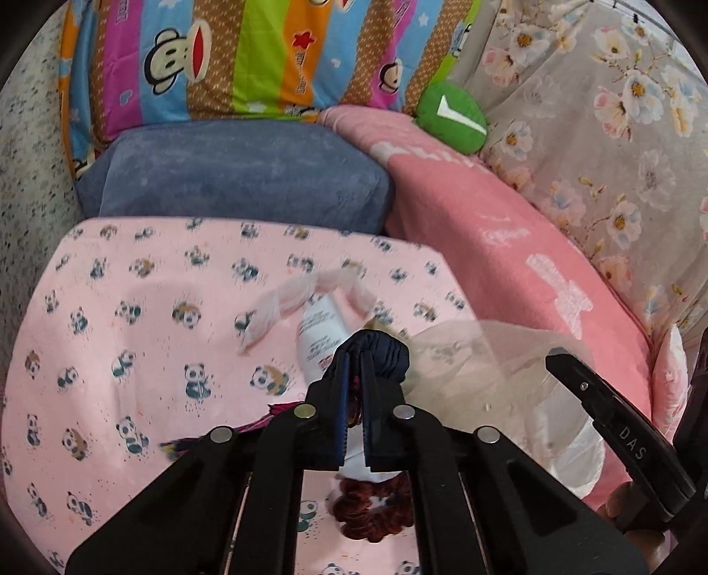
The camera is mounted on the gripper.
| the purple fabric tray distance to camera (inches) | no purple fabric tray in this image |
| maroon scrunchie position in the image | x=372, y=513 |
